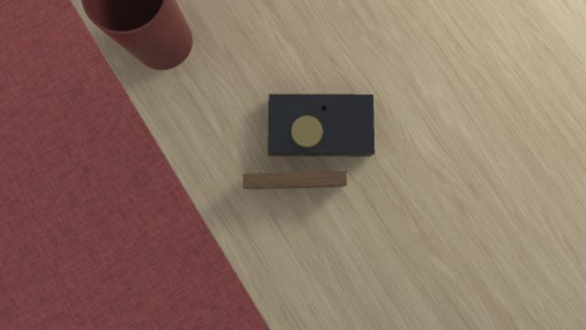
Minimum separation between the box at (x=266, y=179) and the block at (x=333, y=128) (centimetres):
2.3
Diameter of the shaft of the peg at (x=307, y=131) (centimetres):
3.9
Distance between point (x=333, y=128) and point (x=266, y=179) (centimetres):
10.7
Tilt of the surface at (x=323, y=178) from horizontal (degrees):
0
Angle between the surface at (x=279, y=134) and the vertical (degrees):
90
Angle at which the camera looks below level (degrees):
84
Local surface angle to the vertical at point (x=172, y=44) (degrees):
2
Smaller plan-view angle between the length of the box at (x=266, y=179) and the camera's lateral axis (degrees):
2
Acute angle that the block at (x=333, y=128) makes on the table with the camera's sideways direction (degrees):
0
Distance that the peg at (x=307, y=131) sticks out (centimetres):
1.0
